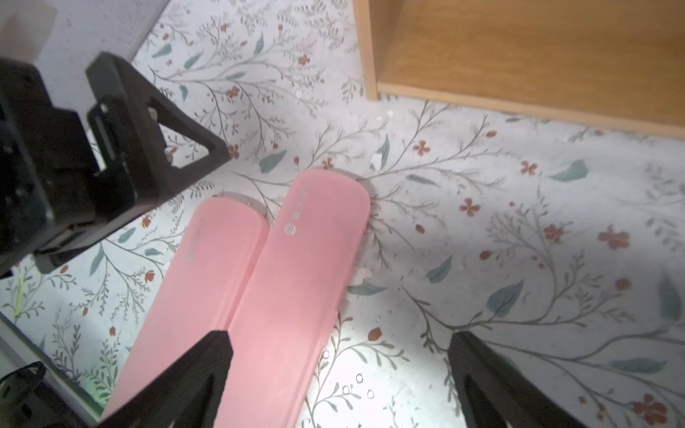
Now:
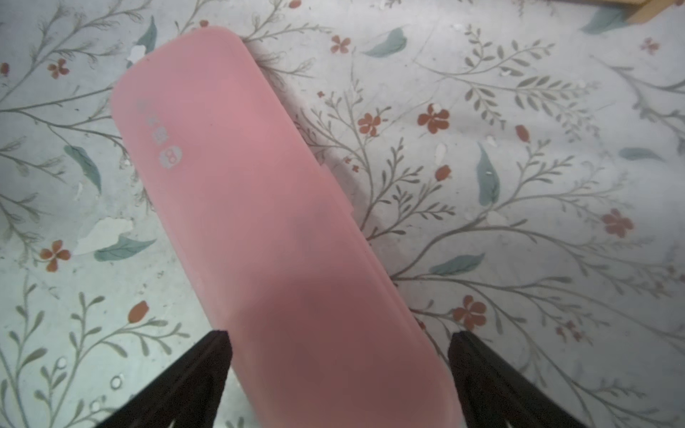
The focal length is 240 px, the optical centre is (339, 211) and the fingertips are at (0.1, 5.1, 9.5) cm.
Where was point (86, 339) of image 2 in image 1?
[340, 343]
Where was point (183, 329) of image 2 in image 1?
[405, 354]
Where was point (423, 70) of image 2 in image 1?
[603, 196]
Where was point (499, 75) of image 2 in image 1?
[681, 210]
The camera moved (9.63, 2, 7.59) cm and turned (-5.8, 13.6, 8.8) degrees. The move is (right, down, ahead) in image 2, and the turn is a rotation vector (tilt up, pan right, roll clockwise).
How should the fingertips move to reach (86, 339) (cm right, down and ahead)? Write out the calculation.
In image 1: (340, 343)
Lens distortion: small
Corrected for the turn = (340, 343) rotated by (5.8, -13.6, -8.8) degrees = (302, 318)
Disparity in x = 302 − 86 = 216 px
Pixels from centre = 302 − 339 = -37 px
Depth = (focal length × move right − pixels from centre × move ahead) / disparity = (240 × 9.63 − (-37) × 7.59) / 216 = (2311.2 − (-280.83)) / 216 = 2592.03 / 216 = 12.0 cm
Right of the camera ≈ -12.7 cm
Down from the camera ≈ 6.0 cm
From the fingertips = (right, down, depth) − fingertips = (-12.7, 6.0, 12.0) − (0.1, 5.1, 9.5) = (-12.8, 0.9, 2.5) cm
If I closed now, would that point be between the fingertips? no
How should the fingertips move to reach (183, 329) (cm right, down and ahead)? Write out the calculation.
In image 1: (405, 354)
Lens distortion: small
Corrected for the turn = (405, 354) rotated by (5.8, -13.6, -8.8) degrees = (362, 311)
Disparity in x = 362 − 183 = 179 px
Pixels from centre = 362 − 339 = 23 px
Depth = (focal length × move right − pixels from centre × move ahead) / disparity = (240 × 9.63 − 23 × 7.59) / 179 = (2311.2 − 174.57) / 179 = 2136.63 / 179 = 11.9 cm
Right of the camera ≈ -7.7 cm
Down from the camera ≈ 5.5 cm
From the fingertips = (right, down, depth) − fingertips = (-7.7, 5.5, 11.9) − (0.1, 5.1, 9.5) = (-7.8, 0.4, 2.4) cm
If I closed now, would that point be between the fingertips? no
